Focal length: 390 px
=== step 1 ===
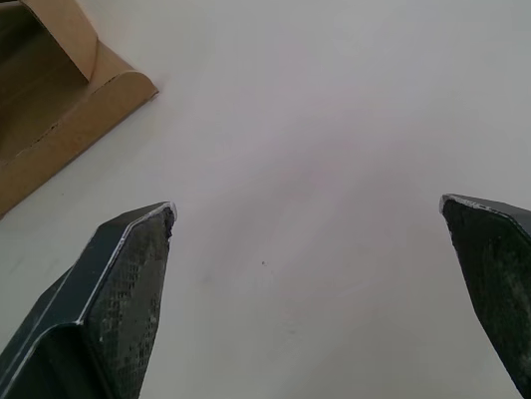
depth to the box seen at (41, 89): 219 mm.
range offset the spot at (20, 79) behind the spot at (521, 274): 157 mm.
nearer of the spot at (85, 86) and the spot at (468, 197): The spot at (468, 197).
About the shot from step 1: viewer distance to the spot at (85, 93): 207 mm.
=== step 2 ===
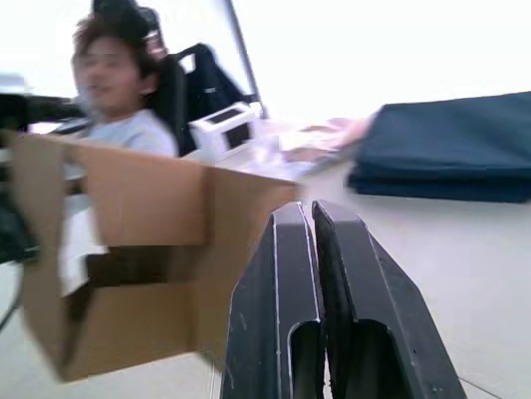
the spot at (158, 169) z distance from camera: 157 mm.
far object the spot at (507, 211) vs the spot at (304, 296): The spot at (507, 211).
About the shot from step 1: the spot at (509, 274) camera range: 71 mm.
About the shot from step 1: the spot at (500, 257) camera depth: 74 mm.
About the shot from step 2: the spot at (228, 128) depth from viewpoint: 794 mm.
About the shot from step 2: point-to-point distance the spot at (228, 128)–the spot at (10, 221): 620 mm.
